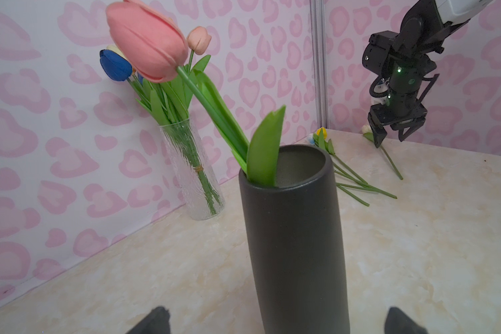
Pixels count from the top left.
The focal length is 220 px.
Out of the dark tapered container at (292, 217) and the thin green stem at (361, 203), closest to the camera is the dark tapered container.
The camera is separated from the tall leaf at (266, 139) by 12cm.
